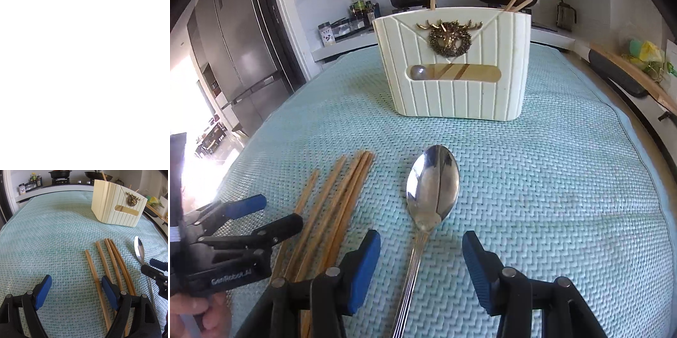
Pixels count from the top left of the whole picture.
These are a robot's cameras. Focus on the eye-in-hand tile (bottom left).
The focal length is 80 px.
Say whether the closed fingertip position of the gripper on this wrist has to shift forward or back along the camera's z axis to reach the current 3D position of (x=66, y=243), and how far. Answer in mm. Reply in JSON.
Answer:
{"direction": "forward", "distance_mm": 29}

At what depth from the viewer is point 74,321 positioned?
79mm

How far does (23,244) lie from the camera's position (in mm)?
145

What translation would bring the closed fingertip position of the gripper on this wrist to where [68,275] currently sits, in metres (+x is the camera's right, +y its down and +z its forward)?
(-0.011, -0.004, -0.009)

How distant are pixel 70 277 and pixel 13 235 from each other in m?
0.213

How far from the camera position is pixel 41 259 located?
0.130 m

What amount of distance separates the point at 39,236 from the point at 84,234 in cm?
10.4

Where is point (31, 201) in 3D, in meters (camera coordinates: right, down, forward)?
(-0.325, -0.342, 0.344)

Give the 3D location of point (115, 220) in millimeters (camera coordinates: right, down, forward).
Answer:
(94, -98, 207)

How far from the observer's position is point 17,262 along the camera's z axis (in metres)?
0.118

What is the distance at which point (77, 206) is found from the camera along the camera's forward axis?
0.277m

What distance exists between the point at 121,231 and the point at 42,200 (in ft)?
1.398

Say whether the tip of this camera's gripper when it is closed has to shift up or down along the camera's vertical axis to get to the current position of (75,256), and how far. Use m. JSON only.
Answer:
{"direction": "up", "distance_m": 0.034}

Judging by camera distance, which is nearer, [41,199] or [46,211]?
[46,211]

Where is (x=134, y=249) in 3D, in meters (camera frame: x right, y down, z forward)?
(0.116, -0.011, 0.154)

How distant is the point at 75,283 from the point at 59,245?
8.2 centimetres

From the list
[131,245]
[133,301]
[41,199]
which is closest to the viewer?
[133,301]

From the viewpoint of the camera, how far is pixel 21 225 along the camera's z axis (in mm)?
188

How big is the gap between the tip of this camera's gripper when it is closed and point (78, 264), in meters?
0.021

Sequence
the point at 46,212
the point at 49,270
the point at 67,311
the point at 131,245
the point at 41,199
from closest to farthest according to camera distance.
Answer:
the point at 67,311, the point at 49,270, the point at 131,245, the point at 46,212, the point at 41,199

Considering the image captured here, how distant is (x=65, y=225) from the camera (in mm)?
195

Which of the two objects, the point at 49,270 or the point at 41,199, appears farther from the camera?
the point at 41,199

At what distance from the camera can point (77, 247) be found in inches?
6.07

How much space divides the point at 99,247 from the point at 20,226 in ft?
0.818

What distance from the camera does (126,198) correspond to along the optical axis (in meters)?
0.146

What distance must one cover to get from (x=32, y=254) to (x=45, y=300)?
91mm
